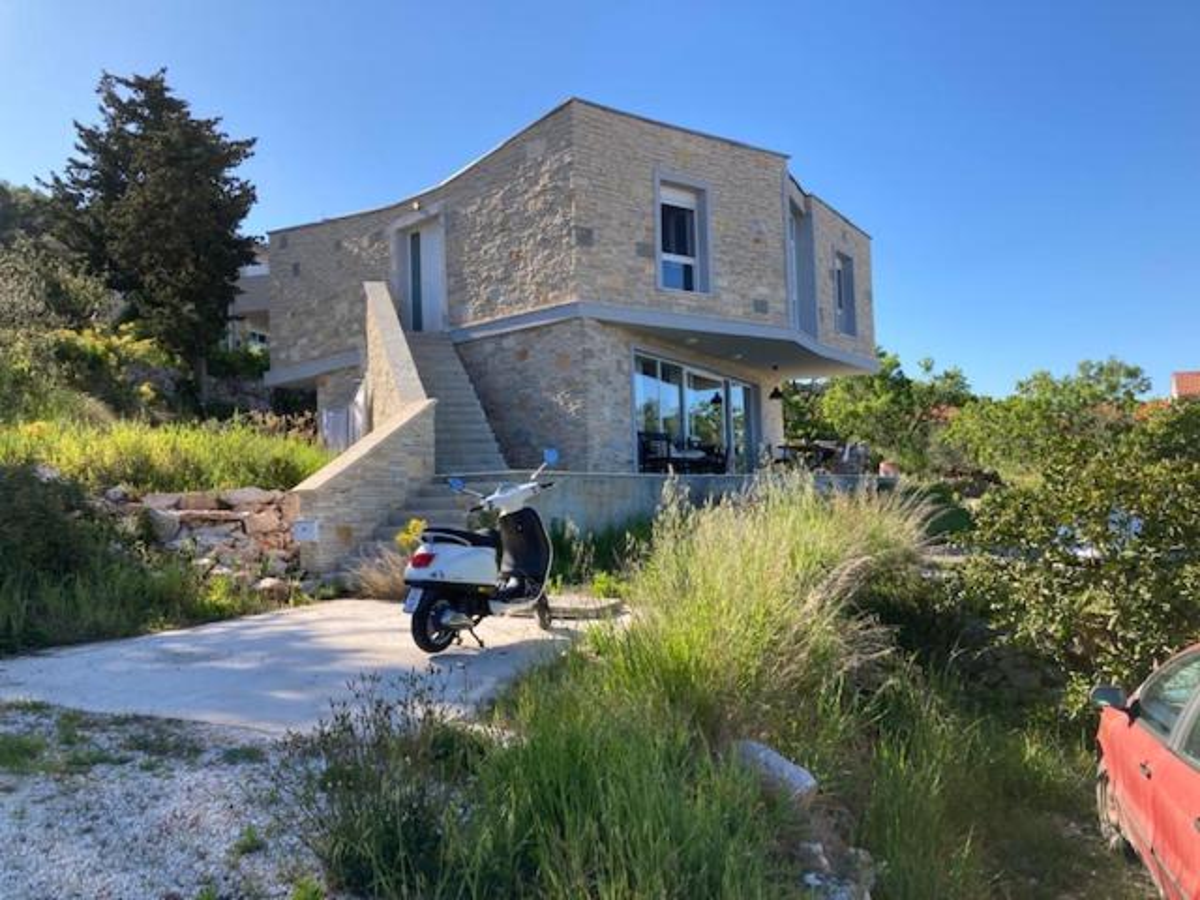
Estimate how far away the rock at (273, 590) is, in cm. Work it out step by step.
Edges: (254, 587), (293, 591)
Physical size ~ 37.1 cm
Size in the image = sqrt((293 - 254)**2 + (591 - 587)**2) = 39 px
Focal length ~ 860 px
Distance = focal length * physical size / size in the image = 860 * 37.1 / 39 = 818.1 cm
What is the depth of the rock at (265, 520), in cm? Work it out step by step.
Edges: (245, 527), (282, 516)
Physical size ~ 40.7 cm
Size in the image = sqrt((282 - 245)**2 + (527 - 516)**2) = 39 px
Distance = focal length * physical size / size in the image = 860 * 40.7 / 39 = 897.5 cm
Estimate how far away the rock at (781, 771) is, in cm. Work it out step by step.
Edges: (736, 742), (815, 795)
Physical size ~ 38.4 cm
Size in the image = sqrt((815 - 736)**2 + (795 - 742)**2) = 95 px
Distance = focal length * physical size / size in the image = 860 * 38.4 / 95 = 347.6 cm
